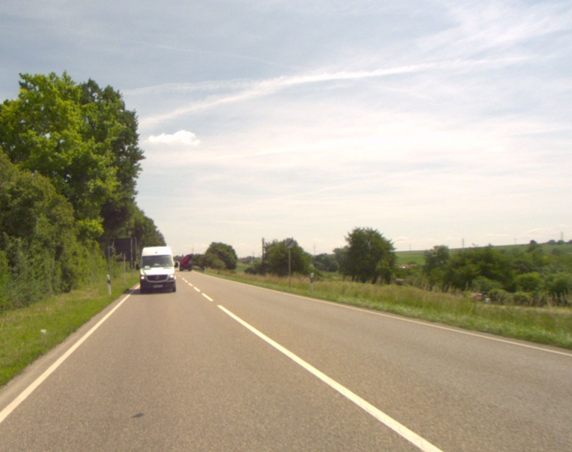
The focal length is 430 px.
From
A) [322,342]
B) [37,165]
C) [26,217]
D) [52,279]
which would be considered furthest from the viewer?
[37,165]

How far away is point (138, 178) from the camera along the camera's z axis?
47221mm

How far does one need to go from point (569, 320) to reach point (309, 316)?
5.72 m

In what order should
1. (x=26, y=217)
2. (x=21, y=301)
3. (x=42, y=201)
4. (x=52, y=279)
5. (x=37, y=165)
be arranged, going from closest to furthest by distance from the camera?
(x=21, y=301) < (x=26, y=217) < (x=42, y=201) < (x=52, y=279) < (x=37, y=165)

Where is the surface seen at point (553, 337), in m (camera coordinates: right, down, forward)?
(4.87, 2.24, 10.22)

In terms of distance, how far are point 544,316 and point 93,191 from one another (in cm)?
2717

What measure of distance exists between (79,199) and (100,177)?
6.33 meters

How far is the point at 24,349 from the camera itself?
7275mm

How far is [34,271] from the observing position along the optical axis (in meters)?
14.5

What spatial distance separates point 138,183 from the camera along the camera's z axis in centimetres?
4964

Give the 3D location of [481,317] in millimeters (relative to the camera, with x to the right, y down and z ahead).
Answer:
(5137, 2676, 14383)

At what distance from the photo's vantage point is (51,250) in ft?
57.5

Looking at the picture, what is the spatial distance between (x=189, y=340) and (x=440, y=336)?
542 cm

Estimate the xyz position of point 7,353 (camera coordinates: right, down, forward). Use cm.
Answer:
(-516, 235, 681)

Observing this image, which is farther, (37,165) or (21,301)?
(37,165)

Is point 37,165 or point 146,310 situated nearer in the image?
point 146,310

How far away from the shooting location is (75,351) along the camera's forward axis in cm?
757

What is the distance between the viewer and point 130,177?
142 ft

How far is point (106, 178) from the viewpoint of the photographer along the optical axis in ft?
104

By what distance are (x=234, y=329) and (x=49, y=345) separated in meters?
4.33

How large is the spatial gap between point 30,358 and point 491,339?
365 inches

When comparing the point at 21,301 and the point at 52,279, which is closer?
the point at 21,301

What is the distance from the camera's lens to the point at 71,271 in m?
21.0
